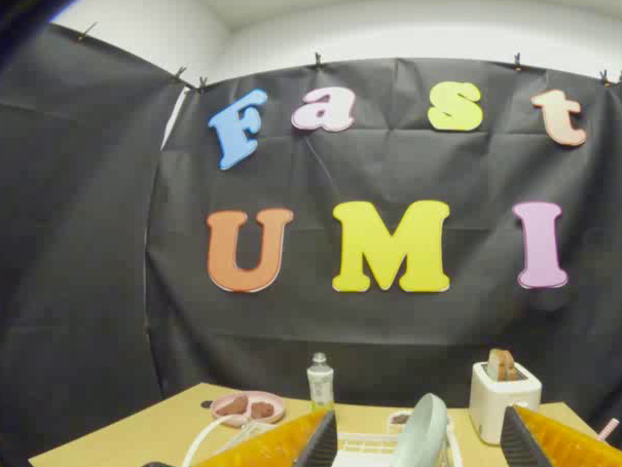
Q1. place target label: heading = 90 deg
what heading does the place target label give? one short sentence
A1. The place target heading is 90 deg.

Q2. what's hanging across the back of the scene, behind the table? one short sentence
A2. It's a black cloth backdrop.

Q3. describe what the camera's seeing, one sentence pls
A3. A gripper with orange fingers faces a table of kitchen items, with a black curtain behind it carrying colorful letters that spell "Fast UMI".

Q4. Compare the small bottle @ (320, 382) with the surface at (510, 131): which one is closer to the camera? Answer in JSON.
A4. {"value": "small bottle @ (320, 382)"}

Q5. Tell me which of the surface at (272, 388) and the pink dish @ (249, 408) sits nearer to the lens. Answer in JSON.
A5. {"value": "pink dish @ (249, 408)"}

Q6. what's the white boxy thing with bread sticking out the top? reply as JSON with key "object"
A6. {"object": "toaster"}

